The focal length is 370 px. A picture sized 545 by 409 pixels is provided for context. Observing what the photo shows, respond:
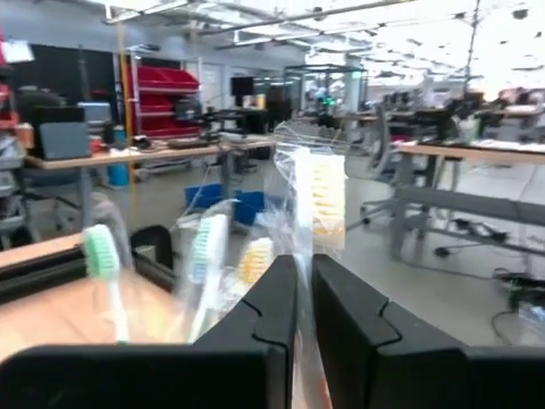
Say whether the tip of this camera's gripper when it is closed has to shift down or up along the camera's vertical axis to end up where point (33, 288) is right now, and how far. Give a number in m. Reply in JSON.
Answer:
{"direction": "down", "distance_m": 0.087}

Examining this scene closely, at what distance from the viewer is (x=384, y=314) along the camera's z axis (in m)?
0.069

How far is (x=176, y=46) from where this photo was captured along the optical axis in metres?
5.007

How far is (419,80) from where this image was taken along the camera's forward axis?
4941mm

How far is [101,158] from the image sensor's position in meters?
1.894

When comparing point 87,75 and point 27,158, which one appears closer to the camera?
point 27,158

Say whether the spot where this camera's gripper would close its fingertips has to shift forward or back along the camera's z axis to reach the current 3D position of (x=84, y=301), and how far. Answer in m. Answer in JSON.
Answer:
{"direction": "forward", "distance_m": 0.337}

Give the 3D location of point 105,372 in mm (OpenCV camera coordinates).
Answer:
(-16, 16, 35)

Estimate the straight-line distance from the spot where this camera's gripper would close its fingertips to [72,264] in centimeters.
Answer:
49.4

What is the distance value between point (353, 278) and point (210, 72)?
17.327 ft

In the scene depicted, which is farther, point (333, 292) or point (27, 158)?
point (27, 158)

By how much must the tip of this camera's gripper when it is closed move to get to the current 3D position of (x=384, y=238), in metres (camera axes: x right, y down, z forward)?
(0.904, 0.255, 2.901)

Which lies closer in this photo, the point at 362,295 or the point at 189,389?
the point at 189,389

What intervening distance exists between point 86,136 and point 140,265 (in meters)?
1.690

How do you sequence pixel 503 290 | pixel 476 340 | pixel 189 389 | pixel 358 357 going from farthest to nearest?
pixel 503 290 → pixel 476 340 → pixel 358 357 → pixel 189 389

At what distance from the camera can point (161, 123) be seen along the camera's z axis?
3.554 metres

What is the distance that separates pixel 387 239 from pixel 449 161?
29.58 inches

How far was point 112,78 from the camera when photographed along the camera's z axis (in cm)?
418.5

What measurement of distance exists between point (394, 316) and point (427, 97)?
5.446 meters

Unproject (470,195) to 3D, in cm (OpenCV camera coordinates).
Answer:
(120.2, -5.2, 223.6)

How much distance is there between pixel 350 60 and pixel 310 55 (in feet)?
1.889

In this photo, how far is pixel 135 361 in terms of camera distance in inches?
1.35

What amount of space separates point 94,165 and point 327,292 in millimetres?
2040

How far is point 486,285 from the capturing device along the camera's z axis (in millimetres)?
2255

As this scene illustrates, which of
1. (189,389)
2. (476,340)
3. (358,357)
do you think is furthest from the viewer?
(476,340)

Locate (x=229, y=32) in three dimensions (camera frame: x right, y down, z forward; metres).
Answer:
(-0.597, -2.405, 5.110)

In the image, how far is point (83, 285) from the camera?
1.584 feet
